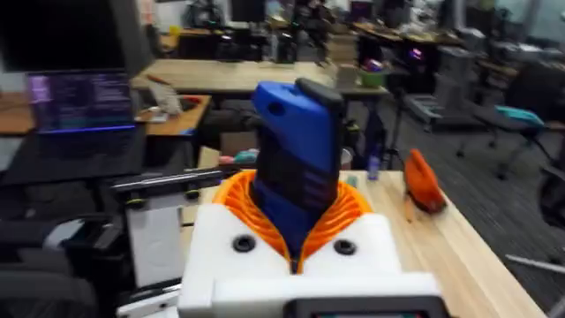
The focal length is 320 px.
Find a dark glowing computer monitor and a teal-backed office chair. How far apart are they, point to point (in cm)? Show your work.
Dark glowing computer monitor: pixel (84, 101), depth ≈ 107.9 cm
Teal-backed office chair: pixel (521, 119), depth ≈ 216.2 cm
Gap across the image ≈ 224.9 cm
Depth gap = 216.2 - 107.9 = 108.3 cm
Straight-line distance = sqrt(gap across the image^2 + depth gap^2) = sqrt(224.9^2 + 108.3^2) = 249.6 cm
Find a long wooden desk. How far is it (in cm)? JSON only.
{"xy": [238, 79], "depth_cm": 237.6}
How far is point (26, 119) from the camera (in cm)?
153.8
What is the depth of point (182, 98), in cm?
185.0
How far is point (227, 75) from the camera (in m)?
2.44
